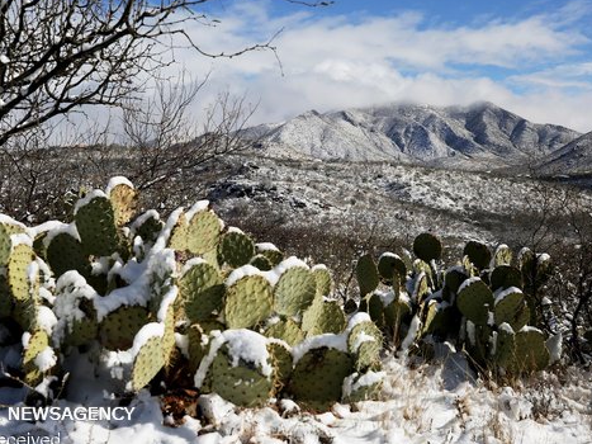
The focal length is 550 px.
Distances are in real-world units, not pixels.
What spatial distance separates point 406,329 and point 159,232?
230cm

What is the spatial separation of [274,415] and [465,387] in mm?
1783

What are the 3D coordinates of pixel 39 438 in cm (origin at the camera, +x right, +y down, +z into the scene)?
(-109, 92, 236)

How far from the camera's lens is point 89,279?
3262mm

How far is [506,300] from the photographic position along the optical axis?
441 centimetres

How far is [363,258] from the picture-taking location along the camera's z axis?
5.11 m

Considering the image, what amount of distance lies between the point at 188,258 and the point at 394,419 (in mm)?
1624

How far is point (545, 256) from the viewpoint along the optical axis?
211 inches

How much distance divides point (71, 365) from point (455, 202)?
35.5 meters

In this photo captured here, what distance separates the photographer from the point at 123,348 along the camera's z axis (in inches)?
111

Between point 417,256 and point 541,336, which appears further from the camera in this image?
point 417,256

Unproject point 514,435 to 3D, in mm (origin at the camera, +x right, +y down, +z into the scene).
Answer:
(1232, 1206, 3168)

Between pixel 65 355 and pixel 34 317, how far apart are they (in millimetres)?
297

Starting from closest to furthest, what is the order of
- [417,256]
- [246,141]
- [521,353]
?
[521,353] < [417,256] < [246,141]

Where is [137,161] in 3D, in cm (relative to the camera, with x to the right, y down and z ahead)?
(-236, -90, 816)

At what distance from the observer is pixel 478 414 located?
3.41m

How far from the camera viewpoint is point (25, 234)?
2.91 metres

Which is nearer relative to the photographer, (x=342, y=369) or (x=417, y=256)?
(x=342, y=369)

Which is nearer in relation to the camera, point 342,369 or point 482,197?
point 342,369

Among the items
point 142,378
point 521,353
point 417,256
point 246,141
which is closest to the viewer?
point 142,378

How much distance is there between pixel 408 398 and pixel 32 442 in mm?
2036

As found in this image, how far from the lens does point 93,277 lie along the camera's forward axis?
3.26 meters

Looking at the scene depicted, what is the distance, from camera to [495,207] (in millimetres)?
35748
